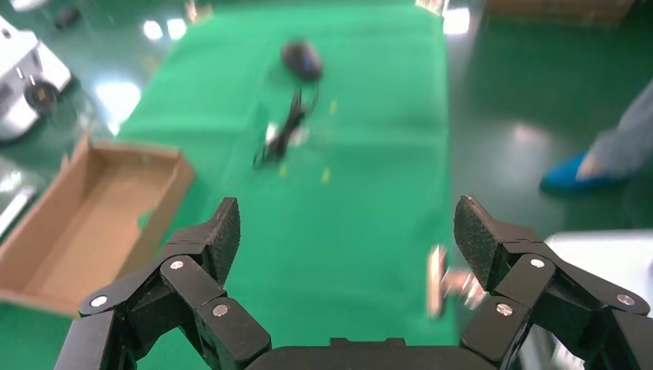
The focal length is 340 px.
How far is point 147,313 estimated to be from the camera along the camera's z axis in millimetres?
96

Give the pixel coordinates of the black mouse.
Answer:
(303,59)

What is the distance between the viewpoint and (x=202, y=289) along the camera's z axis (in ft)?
0.31

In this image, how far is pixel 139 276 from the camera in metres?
0.10

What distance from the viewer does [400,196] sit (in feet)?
1.75

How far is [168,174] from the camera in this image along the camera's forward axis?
596 millimetres

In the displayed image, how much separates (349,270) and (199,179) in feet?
1.03

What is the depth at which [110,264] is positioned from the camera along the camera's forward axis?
0.51 meters

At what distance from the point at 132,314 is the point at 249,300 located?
0.40 metres

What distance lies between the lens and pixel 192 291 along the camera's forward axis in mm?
93

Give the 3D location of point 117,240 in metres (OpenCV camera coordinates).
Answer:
(-0.337, 0.082, 0.535)

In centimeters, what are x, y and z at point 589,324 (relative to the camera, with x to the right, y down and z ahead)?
(7.5, 3.9, 9.5)

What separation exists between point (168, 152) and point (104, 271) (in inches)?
8.23

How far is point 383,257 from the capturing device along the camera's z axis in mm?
479

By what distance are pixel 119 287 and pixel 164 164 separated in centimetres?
54.4
